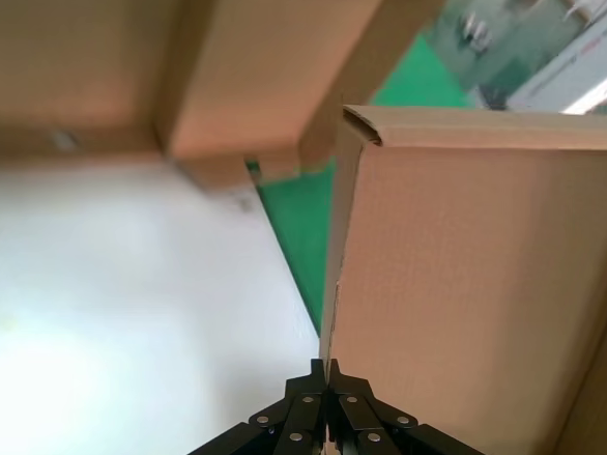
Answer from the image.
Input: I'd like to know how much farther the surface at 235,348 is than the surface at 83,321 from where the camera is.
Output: 5.6 centimeters
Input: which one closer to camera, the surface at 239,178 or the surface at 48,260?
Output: the surface at 48,260
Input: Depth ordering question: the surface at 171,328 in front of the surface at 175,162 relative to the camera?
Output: yes
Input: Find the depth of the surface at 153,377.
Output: 30.3 centimeters
